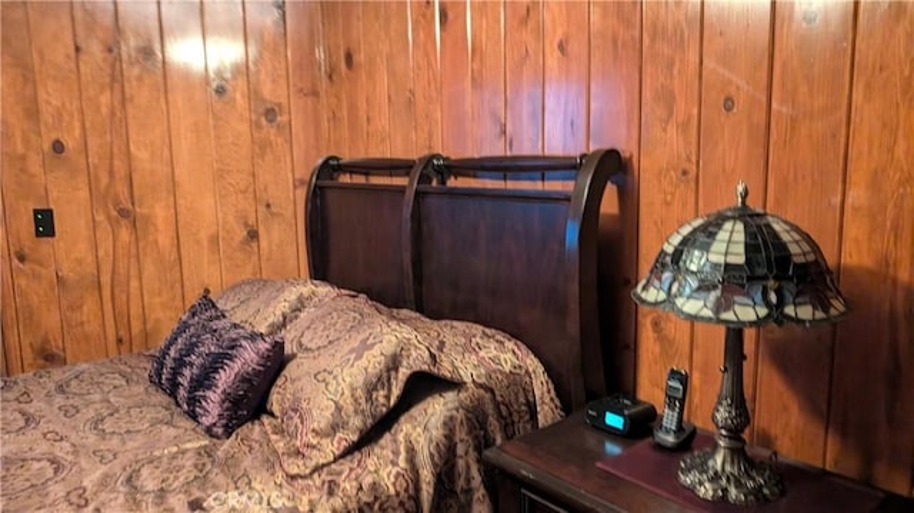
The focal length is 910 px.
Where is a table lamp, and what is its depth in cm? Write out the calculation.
Location: (737, 299)
Opposite edges: (729, 502), (746, 187)
Apparent size = sqrt((746 - 729)**2 + (502 - 187)**2) = 315 px
Physical size ~ 60.6 cm
Depth = focal length * physical size / apparent size = 910 * 60.6 / 315 = 175.1 cm
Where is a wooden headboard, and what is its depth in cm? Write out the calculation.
Location: (474, 247)
Opposite edges: (309, 193), (594, 287)
Apparent size = sqrt((594 - 309)**2 + (287 - 193)**2) = 300 px
Physical size ~ 85.1 cm
Depth = focal length * physical size / apparent size = 910 * 85.1 / 300 = 258.1 cm
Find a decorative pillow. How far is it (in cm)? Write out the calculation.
Location: (343, 383)
Opposite edges: (283, 466), (394, 320)
Apparent size = sqrt((394 - 283)**2 + (466 - 320)**2) = 183 px
Physical size ~ 44.9 cm
Depth = focal length * physical size / apparent size = 910 * 44.9 / 183 = 223.3 cm
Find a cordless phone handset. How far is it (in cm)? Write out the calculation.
Location: (674, 413)
Opposite edges: (671, 447), (677, 369)
Apparent size = sqrt((677 - 671)**2 + (447 - 369)**2) = 78 px
Physical size ~ 17.8 cm
Depth = focal length * physical size / apparent size = 910 * 17.8 / 78 = 207.7 cm
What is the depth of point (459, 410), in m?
2.193
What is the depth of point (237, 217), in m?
3.475
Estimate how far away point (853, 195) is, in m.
1.938
